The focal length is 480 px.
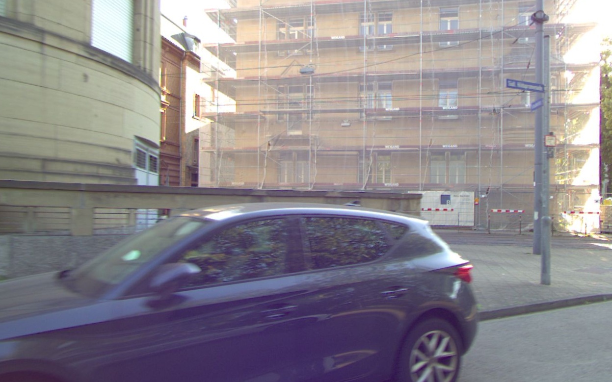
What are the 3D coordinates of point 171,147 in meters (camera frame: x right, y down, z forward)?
(-10.24, -3.15, 36.94)

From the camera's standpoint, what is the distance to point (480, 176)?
88.7 feet

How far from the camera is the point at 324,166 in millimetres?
28974

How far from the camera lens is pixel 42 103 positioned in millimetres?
7767

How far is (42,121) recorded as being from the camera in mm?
7779

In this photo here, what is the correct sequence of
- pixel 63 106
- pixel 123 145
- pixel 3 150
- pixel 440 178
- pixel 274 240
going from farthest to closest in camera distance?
pixel 440 178
pixel 123 145
pixel 63 106
pixel 3 150
pixel 274 240

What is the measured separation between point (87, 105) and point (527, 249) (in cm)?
1214

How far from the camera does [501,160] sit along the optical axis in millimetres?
26807

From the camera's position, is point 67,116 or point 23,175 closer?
point 23,175

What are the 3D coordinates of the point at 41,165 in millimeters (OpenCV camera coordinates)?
(-4190, -380, 7697)

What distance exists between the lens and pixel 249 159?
1180 inches

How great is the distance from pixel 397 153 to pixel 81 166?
859 inches

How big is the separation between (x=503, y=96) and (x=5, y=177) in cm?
2497

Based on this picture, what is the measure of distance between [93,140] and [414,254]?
22.9ft

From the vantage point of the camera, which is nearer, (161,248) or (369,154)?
(161,248)

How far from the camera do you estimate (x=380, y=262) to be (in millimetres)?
3453

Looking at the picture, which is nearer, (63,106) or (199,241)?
(199,241)

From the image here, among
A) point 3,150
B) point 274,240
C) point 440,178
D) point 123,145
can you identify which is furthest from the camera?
point 440,178

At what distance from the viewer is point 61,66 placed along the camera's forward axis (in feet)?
26.2

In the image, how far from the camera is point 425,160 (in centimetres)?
2775

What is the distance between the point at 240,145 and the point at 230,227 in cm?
2580

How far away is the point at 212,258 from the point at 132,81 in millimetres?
6732

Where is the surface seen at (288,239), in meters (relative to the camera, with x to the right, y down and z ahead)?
(-0.12, 0.31, 3.18)
